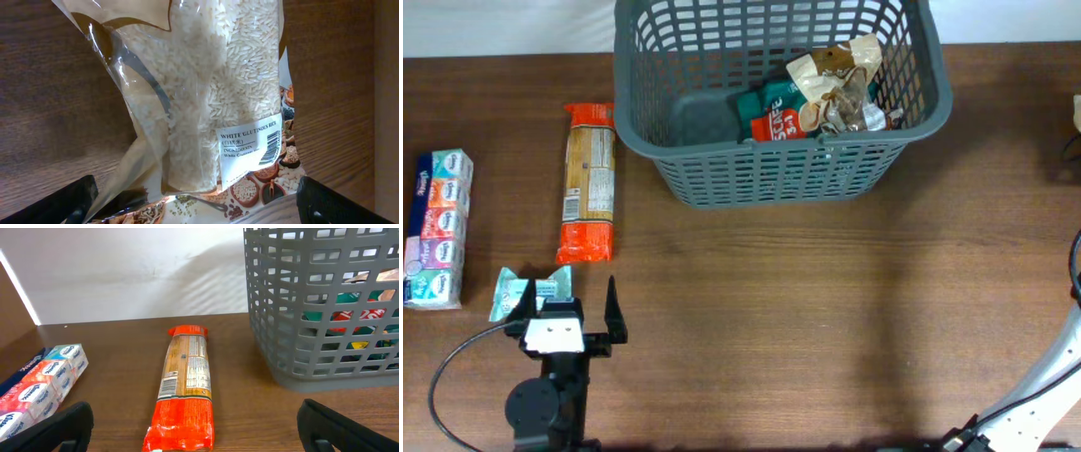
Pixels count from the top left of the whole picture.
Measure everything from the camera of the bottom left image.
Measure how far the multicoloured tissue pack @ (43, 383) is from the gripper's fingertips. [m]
The Euclidean distance from the gripper fingertips to the multicoloured tissue pack @ (43, 383) is 0.309 m.

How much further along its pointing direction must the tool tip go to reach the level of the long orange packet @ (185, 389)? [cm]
In the gripper's forward direction, the gap from the tips to the long orange packet @ (185, 389) measures 16.7 cm.

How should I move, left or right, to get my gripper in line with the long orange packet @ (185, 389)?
From the hand's current position, the long orange packet @ (185, 389) is to the left.

